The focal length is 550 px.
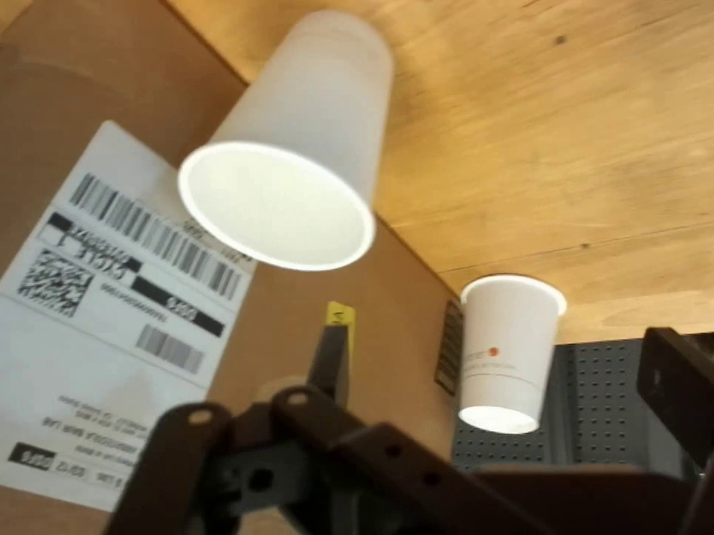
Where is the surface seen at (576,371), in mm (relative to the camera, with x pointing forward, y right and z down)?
(1076, 444, 212)

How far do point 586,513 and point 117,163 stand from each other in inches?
9.50

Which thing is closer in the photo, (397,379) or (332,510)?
(332,510)

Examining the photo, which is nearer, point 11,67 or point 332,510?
point 332,510

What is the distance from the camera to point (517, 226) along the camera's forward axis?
0.381 meters

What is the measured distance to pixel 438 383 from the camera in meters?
0.434

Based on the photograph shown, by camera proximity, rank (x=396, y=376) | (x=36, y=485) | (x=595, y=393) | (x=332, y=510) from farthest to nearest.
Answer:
(x=595, y=393) → (x=396, y=376) → (x=36, y=485) → (x=332, y=510)

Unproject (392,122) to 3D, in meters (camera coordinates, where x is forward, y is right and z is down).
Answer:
(0.330, 0.022, -0.088)

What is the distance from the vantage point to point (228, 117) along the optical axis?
0.775 feet

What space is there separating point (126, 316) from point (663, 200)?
30.7cm

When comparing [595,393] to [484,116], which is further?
[595,393]

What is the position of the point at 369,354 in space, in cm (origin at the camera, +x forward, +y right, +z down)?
(37.0, 0.9, 5.9)

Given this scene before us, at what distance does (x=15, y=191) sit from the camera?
22.4 cm

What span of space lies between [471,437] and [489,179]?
88.4 centimetres

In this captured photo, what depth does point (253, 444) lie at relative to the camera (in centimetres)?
11.0

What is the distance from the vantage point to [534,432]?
1.020 meters

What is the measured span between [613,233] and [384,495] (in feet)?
1.096

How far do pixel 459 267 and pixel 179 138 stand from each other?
0.247 meters

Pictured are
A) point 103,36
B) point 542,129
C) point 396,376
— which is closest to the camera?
point 103,36

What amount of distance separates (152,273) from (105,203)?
3.6cm

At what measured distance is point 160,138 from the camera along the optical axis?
0.904 feet

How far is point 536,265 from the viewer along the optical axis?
41.7 cm

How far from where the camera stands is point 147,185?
266 millimetres
